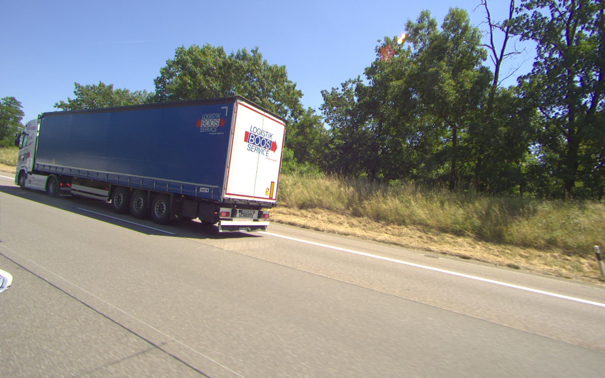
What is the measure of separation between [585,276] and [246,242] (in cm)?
1107

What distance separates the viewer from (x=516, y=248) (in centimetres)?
1235

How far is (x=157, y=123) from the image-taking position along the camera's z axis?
1080 centimetres

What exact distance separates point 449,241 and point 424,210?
236 cm

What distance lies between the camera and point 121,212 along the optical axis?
12.6m

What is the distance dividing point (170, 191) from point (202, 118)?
255 centimetres

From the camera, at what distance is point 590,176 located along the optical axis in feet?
55.5

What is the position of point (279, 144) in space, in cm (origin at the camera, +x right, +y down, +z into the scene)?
(-76, -156, 945)

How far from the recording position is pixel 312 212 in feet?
57.2

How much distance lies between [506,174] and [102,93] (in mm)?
56932

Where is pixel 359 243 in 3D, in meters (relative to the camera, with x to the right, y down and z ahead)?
(2.33, 1.85, 13.08)

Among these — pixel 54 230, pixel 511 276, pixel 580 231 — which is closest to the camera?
pixel 54 230

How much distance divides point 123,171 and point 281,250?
7.16 m

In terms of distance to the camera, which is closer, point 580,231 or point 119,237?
point 119,237

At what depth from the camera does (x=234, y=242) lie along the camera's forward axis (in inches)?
352

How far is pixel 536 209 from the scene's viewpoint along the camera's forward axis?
1378 cm

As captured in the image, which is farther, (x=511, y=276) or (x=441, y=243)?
(x=441, y=243)

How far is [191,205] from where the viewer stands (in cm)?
963

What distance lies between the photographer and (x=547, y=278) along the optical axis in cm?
997

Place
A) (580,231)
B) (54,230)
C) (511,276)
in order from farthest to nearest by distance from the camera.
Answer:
(580,231) → (511,276) → (54,230)

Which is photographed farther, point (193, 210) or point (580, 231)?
point (580, 231)

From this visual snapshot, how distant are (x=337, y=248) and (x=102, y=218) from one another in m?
7.91

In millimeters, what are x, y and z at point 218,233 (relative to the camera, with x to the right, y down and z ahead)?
(-2809, 1153, 10214)
